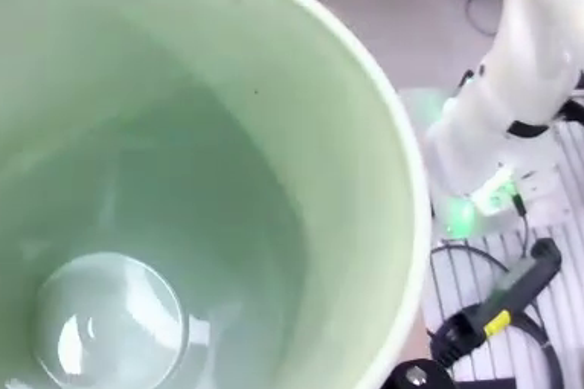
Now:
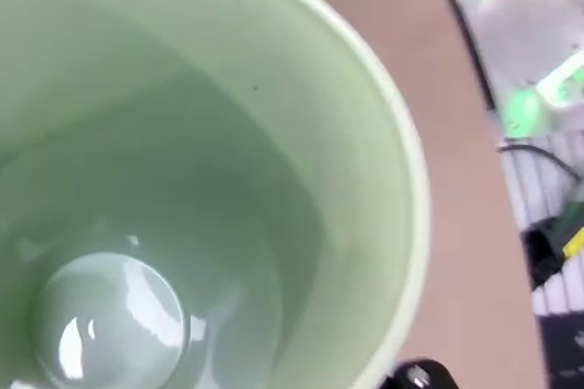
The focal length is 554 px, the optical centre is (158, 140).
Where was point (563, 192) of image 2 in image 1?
[492, 282]
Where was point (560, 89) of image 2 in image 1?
[491, 198]
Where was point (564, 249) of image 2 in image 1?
[485, 328]
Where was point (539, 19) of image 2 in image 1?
[470, 142]
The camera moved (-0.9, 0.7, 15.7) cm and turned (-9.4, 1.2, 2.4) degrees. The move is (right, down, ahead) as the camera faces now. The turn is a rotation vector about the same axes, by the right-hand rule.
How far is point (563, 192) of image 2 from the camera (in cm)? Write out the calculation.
In image 1: (492, 282)
Lens distortion: too large to triangulate
Depth by eye ≈ 48.3 cm
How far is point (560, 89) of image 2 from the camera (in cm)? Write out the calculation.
In image 1: (491, 198)
Lens distortion: too large to triangulate
Depth by eye ≈ 48.7 cm
